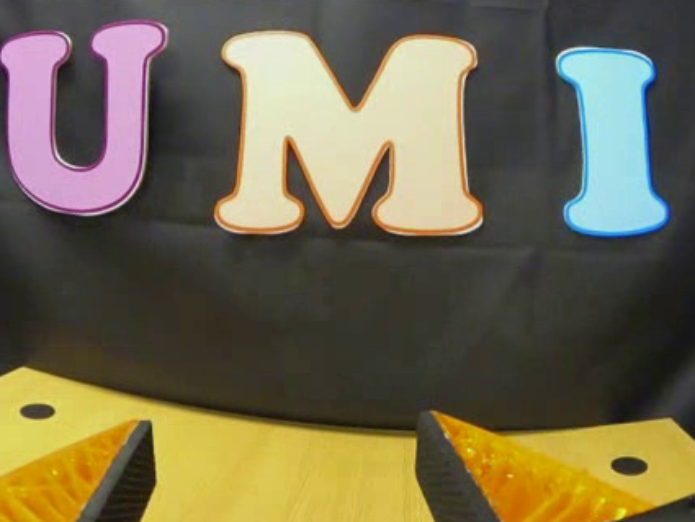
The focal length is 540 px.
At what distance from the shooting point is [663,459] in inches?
24.09

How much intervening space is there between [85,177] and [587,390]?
832 millimetres

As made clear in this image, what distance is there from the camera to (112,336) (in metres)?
0.72

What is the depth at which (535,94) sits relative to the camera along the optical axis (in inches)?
26.07

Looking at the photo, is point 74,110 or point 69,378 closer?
point 74,110

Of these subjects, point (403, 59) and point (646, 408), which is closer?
point (403, 59)

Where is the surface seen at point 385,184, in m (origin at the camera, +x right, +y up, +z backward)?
(0.051, 0.114, -0.678)

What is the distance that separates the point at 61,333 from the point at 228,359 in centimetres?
28.1

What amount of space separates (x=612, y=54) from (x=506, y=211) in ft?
1.06

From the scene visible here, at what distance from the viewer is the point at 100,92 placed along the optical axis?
2.104ft

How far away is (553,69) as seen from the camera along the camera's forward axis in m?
0.66

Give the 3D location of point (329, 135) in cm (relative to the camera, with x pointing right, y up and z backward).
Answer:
(-2.2, 18.7, -66.3)

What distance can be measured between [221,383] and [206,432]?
0.09 meters

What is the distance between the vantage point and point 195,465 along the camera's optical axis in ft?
1.97

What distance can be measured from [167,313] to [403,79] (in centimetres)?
49.6

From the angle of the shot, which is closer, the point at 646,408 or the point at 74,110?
the point at 74,110

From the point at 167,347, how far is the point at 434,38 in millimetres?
632

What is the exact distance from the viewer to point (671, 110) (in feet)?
2.13

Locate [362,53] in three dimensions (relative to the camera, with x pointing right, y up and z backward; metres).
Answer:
(0.026, 0.317, -0.652)

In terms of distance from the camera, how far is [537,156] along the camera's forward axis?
2.211 feet

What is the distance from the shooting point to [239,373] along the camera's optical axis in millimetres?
730
